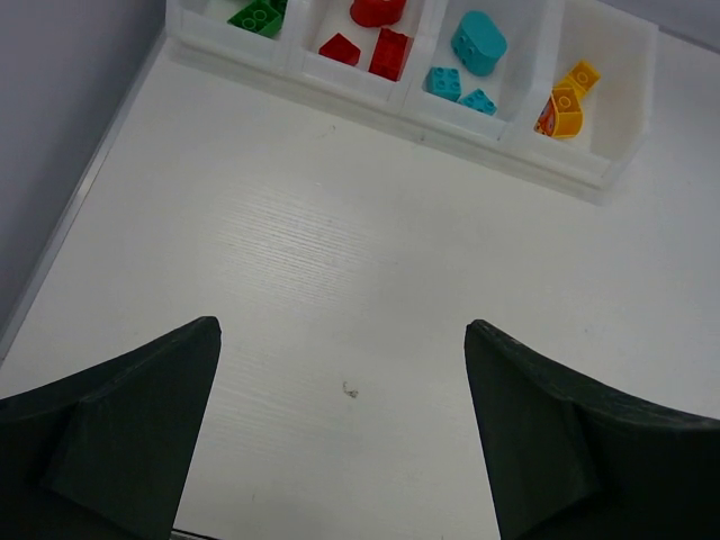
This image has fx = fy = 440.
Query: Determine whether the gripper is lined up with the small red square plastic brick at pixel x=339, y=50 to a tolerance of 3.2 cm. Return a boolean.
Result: false
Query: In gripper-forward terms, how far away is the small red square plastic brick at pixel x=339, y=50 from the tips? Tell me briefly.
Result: About 38.4 cm along the axis.
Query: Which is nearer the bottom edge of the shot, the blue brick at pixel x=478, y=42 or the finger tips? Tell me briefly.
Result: The finger tips are nearer the bottom of the shot than the blue brick at pixel x=478, y=42.
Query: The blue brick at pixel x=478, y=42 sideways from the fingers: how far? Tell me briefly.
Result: Probably 13.6 cm right.
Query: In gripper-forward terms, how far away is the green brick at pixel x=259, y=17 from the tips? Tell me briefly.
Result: Approx. 41.7 cm.
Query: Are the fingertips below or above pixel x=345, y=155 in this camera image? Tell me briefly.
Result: The fingertips appear below pixel x=345, y=155 in the camera image.
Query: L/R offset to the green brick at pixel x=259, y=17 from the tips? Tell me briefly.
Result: Roughly 9.8 cm left.
